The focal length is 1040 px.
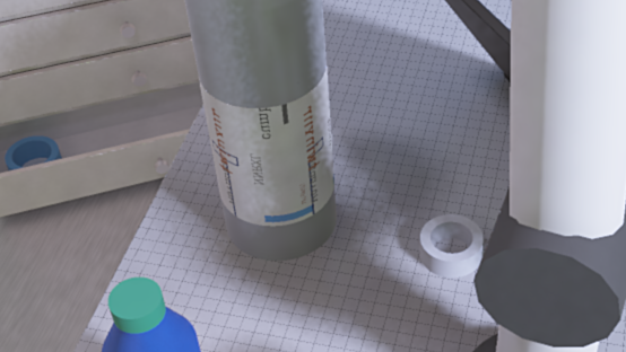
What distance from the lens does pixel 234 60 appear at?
2.162 ft

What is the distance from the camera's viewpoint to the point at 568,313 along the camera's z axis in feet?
1.75

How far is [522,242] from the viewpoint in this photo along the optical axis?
20.33 inches

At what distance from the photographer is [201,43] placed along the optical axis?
66.7 cm

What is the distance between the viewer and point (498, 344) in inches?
24.45

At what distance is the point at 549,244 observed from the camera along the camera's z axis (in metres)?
0.51

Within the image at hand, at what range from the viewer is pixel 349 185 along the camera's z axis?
2.778 feet

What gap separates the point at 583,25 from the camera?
16.74 inches

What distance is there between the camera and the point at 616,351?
2.346ft
